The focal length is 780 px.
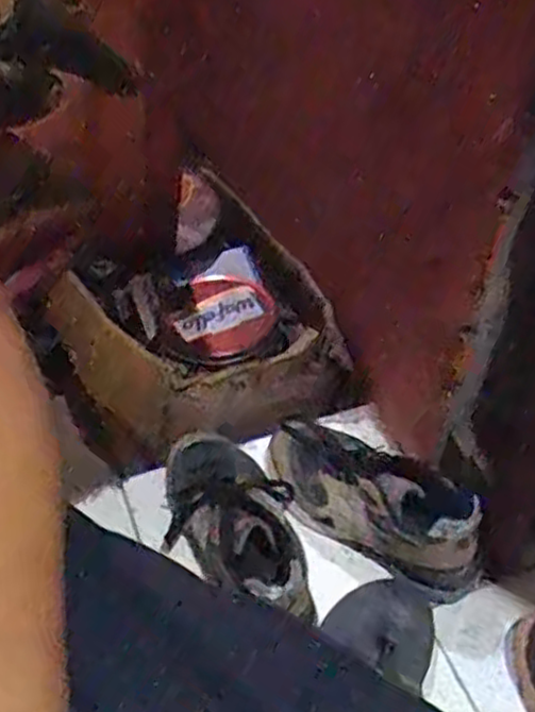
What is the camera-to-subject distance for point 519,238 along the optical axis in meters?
0.565

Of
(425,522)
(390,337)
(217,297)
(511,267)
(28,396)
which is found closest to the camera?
(28,396)

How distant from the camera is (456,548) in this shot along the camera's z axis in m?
0.768

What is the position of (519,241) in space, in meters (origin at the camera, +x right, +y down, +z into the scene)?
(0.184, -0.083, 0.564)

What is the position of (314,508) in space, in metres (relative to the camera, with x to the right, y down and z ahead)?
(0.051, 0.166, 0.838)

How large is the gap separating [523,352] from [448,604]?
0.293 meters

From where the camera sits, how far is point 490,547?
34.88 inches

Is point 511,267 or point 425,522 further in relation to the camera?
point 425,522

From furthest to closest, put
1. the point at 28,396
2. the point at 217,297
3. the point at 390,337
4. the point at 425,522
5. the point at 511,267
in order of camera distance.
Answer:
the point at 217,297 > the point at 390,337 > the point at 425,522 > the point at 511,267 > the point at 28,396

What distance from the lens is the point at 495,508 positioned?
867mm

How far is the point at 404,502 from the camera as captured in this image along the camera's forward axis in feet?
2.607

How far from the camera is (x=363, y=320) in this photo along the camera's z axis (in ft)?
2.840

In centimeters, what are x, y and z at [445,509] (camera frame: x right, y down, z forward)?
(17.9, 15.5, 77.1)

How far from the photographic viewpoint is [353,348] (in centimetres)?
91.6

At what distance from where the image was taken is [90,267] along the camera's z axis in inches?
40.20

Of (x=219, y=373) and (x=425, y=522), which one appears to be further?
(x=219, y=373)

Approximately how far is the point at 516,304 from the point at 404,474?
9.35 inches

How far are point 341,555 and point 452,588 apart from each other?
12.4 cm

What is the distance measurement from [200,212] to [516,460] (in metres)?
0.509

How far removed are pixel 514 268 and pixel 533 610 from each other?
38.1 cm

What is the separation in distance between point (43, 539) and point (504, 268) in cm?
45.3

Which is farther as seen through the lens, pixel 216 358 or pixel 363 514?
pixel 216 358

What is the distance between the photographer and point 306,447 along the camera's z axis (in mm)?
858
